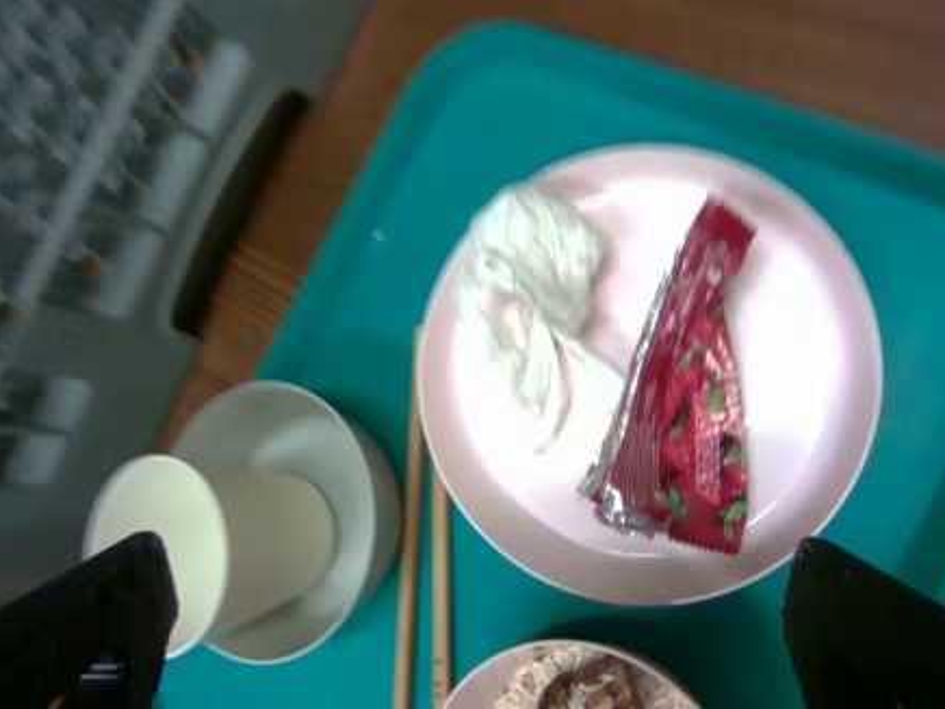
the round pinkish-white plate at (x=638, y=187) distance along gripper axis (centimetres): 23.0
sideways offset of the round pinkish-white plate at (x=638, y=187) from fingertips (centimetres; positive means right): 6.9
